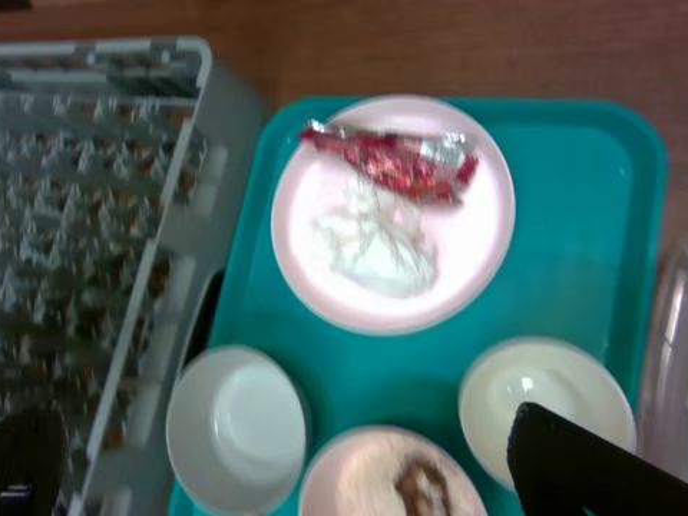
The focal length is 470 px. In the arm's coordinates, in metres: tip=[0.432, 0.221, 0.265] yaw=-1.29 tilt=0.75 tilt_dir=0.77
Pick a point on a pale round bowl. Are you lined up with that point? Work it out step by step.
Pale round bowl: pixel (536, 370)
Going straight down, the gripper lands at: (434, 378)
Gap right in the image ≈ 0.060 m
Gap up in the image ≈ 0.008 m
Image right, in the arm's axes = (cos(yaw), sin(yaw)) = (cos(-1.29), sin(-1.29)) = (0.277, -0.961)
Image up, in the arm's axes = (-sin(yaw), cos(yaw)) = (0.961, 0.277)
Move = gap right * image right + gap up * image up = 0.060 * (0.277, -0.961) + 0.008 * (0.961, 0.277) = (0.024, -0.055) m
Goal = tip + move = (0.432, 0.221) + (0.024, -0.055) = (0.456, 0.166) m
Distance to move = sqrt(0.024^2 + (-0.055)^2) = 0.060 m
Lined up (within 0.02 m)? 0.060 >= 0.02, so no
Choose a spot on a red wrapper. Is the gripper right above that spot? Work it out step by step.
Red wrapper: pixel (422, 165)
Going straight down, the gripper lands at: (434, 378)
Gap right in the image ≈ 0.003 m
Gap up in the image ≈ 0.154 m
Image right, in the arm's axes = (cos(yaw), sin(yaw)) = (cos(-1.29), sin(-1.29)) = (0.277, -0.961)
Image up, in the arm's axes = (-sin(yaw), cos(yaw)) = (0.961, 0.277)
Move = gap right * image right + gap up * image up = 0.003 * (0.277, -0.961) + 0.154 * (0.961, 0.277) = (0.149, 0.040) m
Goal = tip + move = (0.432, 0.221) + (0.149, 0.040) = (0.581, 0.261) m
Distance to move = sqrt(0.149^2 + 0.040^2) = 0.154 m
Lined up (within 0.02 m)? 0.154 >= 0.02, so no
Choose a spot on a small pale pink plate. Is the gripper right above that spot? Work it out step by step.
Small pale pink plate: pixel (469, 230)
Going straight down, the gripper lands at: (434, 378)
Gap right in the image ≈ 0.031 m
Gap up in the image ≈ 0.104 m
Image right, in the arm's axes = (cos(yaw), sin(yaw)) = (cos(-1.29), sin(-1.29)) = (0.277, -0.961)
Image up, in the arm's axes = (-sin(yaw), cos(yaw)) = (0.961, 0.277)
Move = gap right * image right + gap up * image up = 0.031 * (0.277, -0.961) + 0.104 * (0.961, 0.277) = (0.109, -0.001) m
Goal = tip + move = (0.432, 0.221) + (0.109, -0.001) = (0.541, 0.220) m
Distance to move = sqrt(0.109^2 + (-0.001)^2) = 0.109 m
Lined up (within 0.02 m)? 0.109 >= 0.02, so no
